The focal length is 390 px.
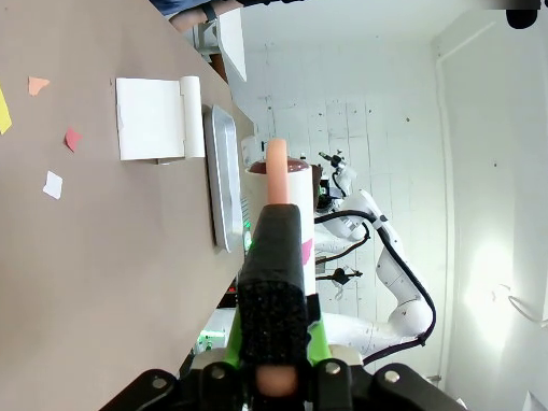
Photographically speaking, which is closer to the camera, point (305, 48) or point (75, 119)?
point (75, 119)

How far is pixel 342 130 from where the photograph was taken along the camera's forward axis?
3912 mm

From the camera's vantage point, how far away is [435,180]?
3.78 metres

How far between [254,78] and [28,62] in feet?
12.87

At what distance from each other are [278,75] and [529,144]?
8.470 ft

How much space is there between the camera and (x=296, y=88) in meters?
3.94

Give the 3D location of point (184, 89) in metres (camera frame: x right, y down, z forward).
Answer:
(-0.113, -0.148, 0.476)

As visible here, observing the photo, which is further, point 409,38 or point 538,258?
point 409,38

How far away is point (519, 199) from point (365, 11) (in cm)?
209.0

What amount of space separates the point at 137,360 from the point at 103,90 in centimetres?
32.6

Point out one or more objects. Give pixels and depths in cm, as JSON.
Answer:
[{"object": "scraps", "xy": [71, 138], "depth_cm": 33.3}]

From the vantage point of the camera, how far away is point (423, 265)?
12.675 ft

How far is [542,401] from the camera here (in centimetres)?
192.4

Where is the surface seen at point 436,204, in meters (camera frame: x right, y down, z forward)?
(1.672, -0.001, 3.797)

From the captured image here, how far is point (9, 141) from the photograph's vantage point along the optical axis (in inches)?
9.57

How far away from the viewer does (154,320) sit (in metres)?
0.51

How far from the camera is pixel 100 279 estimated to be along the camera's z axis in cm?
37.3

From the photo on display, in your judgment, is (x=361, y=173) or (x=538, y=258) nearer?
(x=538, y=258)
